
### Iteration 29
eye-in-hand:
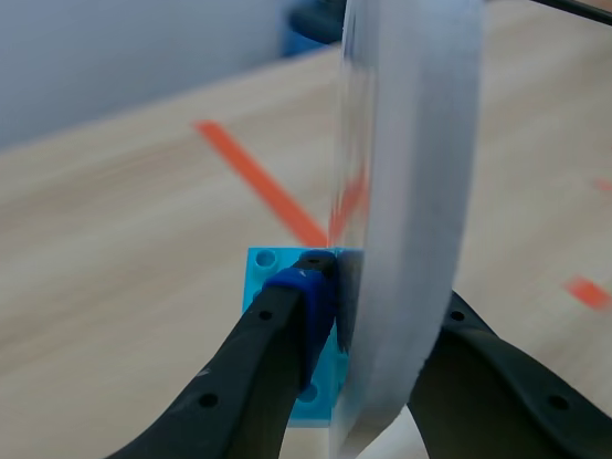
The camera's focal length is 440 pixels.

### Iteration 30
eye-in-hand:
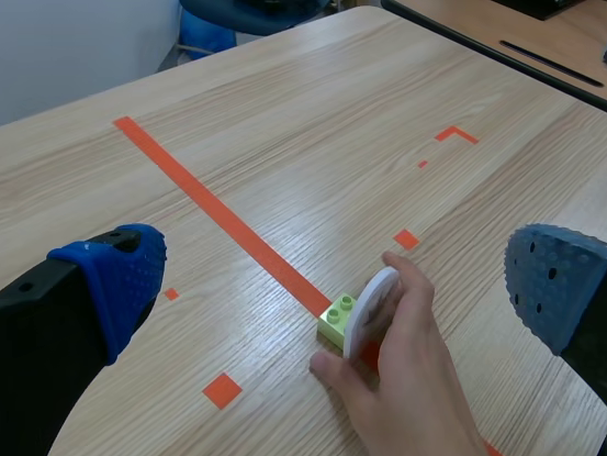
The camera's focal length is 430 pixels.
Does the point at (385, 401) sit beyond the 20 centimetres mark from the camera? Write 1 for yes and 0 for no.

1

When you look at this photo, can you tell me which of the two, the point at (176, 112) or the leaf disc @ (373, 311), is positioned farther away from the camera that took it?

The point at (176, 112)

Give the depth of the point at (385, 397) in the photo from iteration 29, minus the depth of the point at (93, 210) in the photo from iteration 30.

-30.6 centimetres

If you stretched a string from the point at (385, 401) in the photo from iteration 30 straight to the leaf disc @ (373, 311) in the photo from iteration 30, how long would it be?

6.7 centimetres

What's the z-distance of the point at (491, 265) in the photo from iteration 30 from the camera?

40.4 centimetres

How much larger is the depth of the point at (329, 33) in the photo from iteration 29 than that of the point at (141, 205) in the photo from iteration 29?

107.9 centimetres

